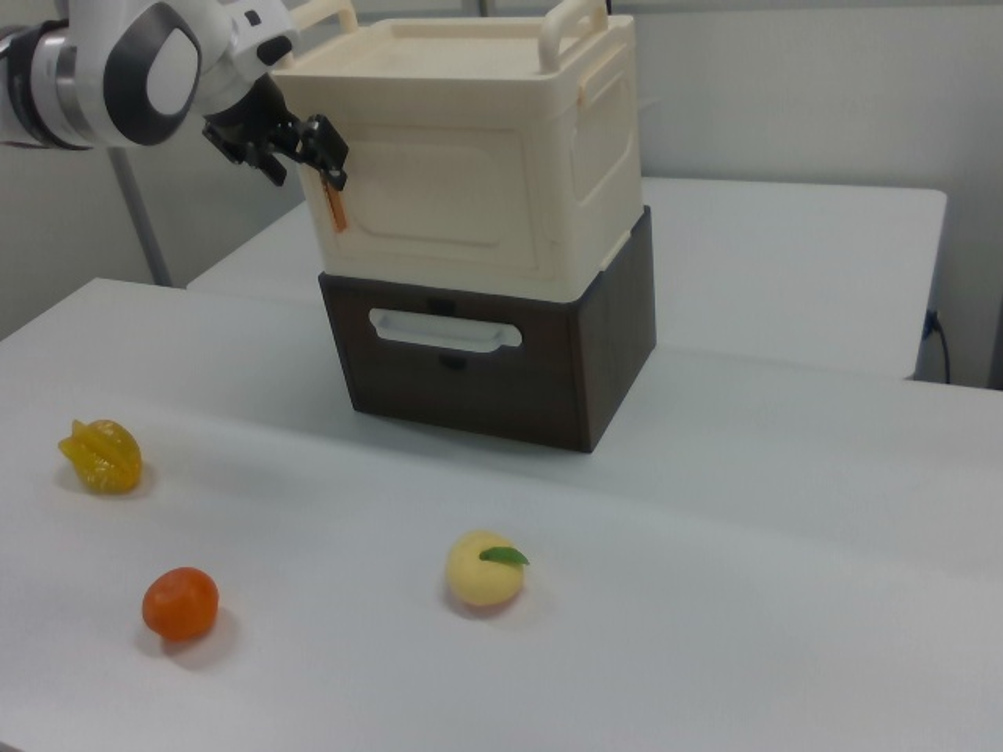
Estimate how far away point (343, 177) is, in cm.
102.1
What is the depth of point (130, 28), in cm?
74.4
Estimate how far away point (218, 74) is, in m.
0.845
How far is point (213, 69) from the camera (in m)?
0.839
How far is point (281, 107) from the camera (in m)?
0.929
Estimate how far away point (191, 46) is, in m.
0.783
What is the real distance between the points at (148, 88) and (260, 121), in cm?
17.4
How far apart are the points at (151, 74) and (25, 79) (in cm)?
10.5
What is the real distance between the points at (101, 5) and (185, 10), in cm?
7.5
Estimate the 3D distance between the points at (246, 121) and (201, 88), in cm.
6.4
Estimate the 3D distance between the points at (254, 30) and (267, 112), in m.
0.080
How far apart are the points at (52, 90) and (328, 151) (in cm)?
27.4
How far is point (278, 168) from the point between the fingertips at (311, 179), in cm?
4.0
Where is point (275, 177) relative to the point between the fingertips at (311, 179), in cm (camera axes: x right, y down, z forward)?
-4.0, -0.2, 0.1
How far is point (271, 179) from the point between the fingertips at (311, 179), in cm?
4.3
